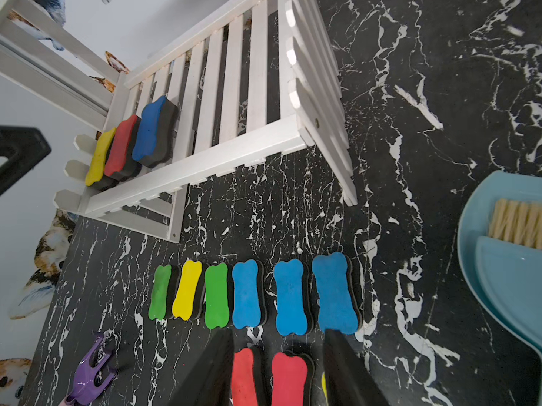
Question: Estimate the distance between the camera and the spot at <15, 383>. Measure in centimeters. Number only.
Answer: 56.3

Question: The spot at <466, 244> vs the spot at <342, 339>: is the first one farther from the camera? True or false?
Answer: true

Question: Check which of the spot at <172, 227> and the spot at <217, 269> is farther from the camera.
Answer: spot at <172, 227>

Question: I want to know how far the spot at <352, 331> is from the camera. Measure in centimeters. Number only.
Answer: 22.6

Question: Does the gap between the lens and the spot at <343, 50> exceed 60 centimeters? True or false?
Answer: false

Question: Estimate the real-world distance between the spot at <15, 383> and the spot at <343, 50>. Measure in centimeters. Number only.
Answer: 90.5

Question: So how far is the spot at <217, 269> from the spot at <342, 339> (centimeters)? Number only.
Answer: 26.1

